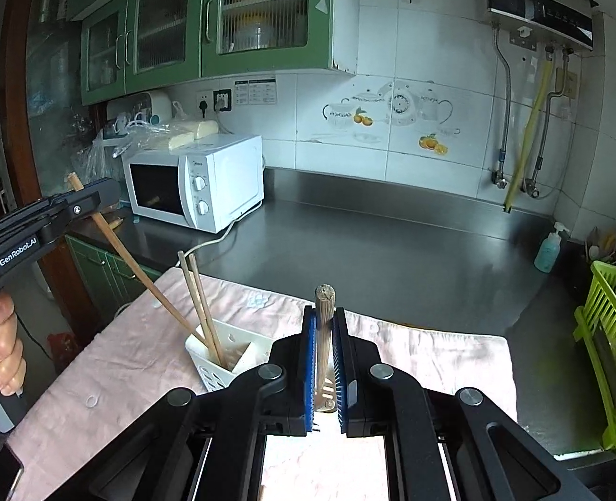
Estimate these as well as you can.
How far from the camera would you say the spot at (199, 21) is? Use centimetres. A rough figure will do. approx. 56 centimetres
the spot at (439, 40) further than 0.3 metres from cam yes
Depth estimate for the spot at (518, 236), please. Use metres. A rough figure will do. approx. 0.84 metres
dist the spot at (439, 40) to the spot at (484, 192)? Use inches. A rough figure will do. approx. 21 inches
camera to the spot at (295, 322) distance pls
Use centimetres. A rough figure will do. approx. 55 centimetres
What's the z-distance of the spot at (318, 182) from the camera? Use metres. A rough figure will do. approx. 1.03 metres
